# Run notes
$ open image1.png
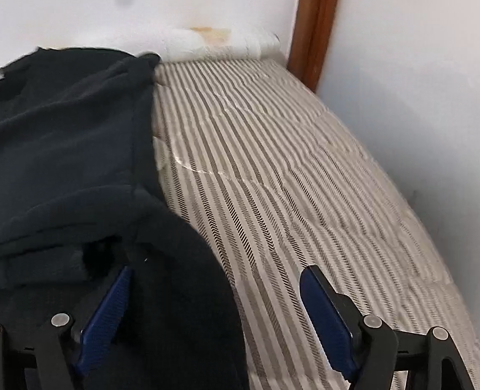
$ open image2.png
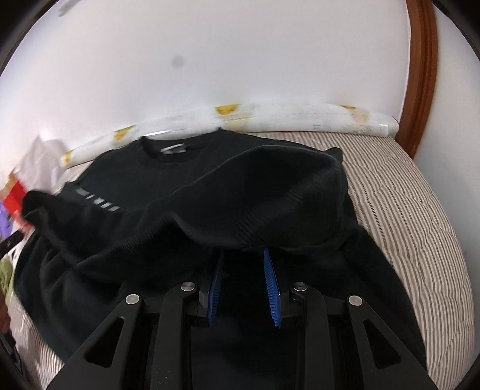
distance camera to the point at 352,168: 9 in
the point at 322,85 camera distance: 11 in
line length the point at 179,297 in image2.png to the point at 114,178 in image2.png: 11 in
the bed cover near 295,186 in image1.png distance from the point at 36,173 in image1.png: 8 in
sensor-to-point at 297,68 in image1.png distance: 18 in
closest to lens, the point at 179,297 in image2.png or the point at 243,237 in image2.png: the point at 179,297 in image2.png
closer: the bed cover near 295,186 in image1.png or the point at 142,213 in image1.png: the point at 142,213 in image1.png
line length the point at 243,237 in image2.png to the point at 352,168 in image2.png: 9 in
